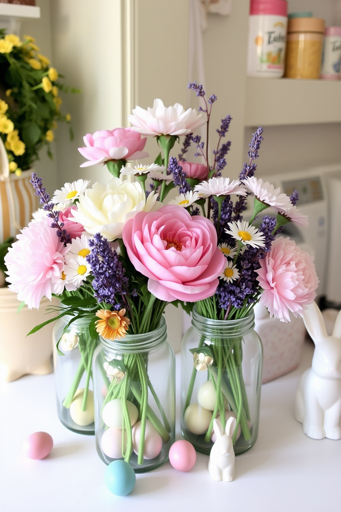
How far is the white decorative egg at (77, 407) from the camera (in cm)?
72.8
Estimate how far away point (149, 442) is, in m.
0.637
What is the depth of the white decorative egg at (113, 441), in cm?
63.4
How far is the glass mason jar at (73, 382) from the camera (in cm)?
73.2
